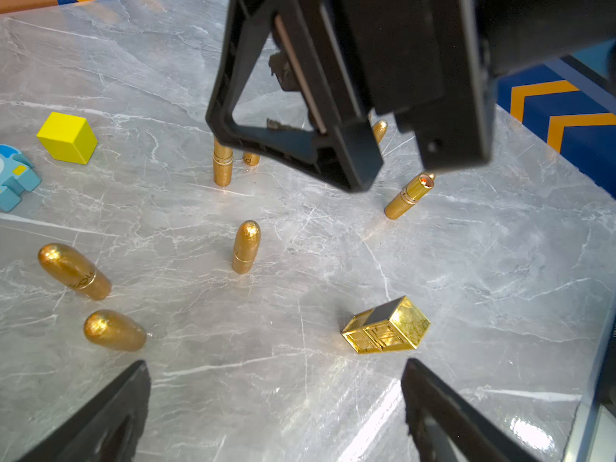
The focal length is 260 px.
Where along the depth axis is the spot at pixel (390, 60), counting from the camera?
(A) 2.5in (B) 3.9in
A
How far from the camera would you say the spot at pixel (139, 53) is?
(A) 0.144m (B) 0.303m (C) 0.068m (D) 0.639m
B
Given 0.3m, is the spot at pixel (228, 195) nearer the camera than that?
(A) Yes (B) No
A
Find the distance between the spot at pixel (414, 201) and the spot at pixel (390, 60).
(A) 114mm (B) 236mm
B
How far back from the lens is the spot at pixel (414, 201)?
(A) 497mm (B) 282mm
B
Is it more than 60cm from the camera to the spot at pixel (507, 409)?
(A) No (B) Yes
A
